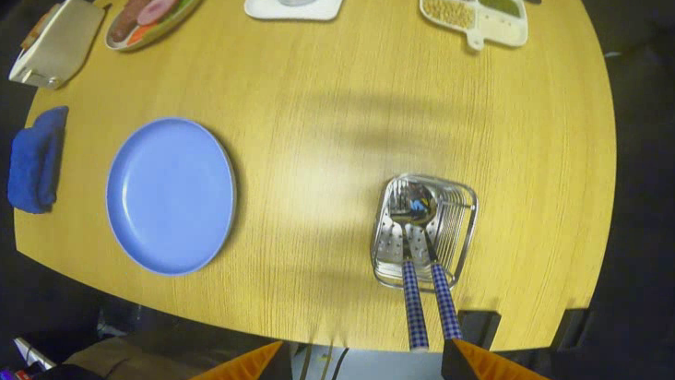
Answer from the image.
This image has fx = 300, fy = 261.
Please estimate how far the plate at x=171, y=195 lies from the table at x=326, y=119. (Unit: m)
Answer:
Estimated: 0.219 m.
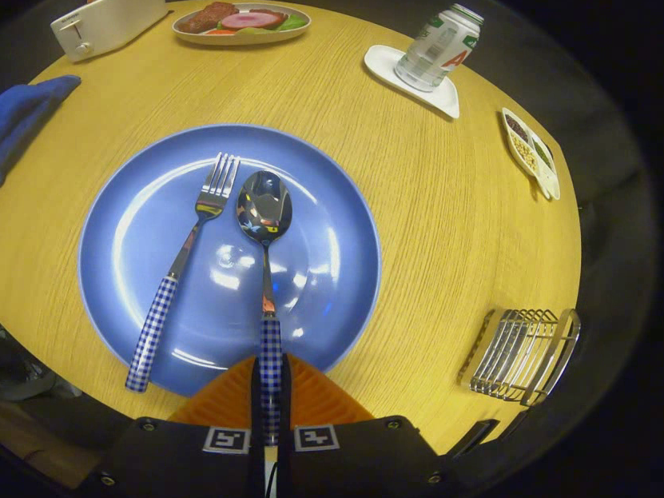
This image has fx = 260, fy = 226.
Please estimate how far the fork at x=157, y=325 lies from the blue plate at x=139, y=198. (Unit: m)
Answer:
Estimated: 0.104 m.
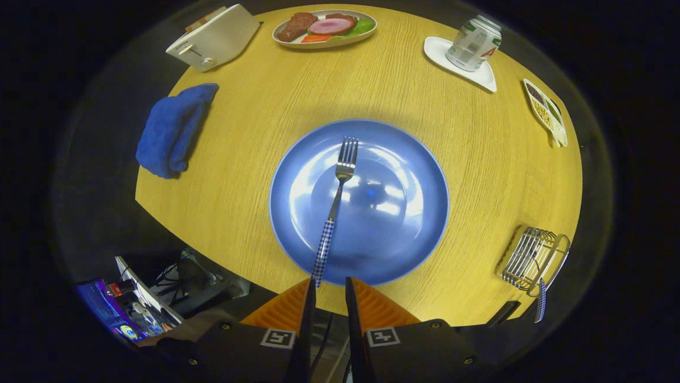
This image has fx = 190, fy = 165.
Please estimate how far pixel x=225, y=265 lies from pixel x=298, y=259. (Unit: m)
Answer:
Estimated: 0.156 m.
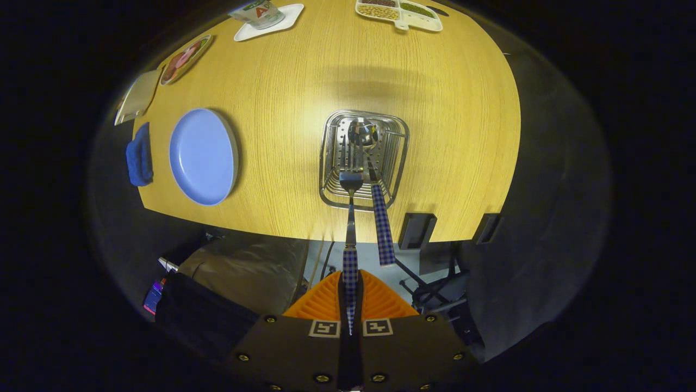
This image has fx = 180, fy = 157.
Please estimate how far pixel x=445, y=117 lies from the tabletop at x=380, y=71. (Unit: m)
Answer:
Estimated: 0.125 m.
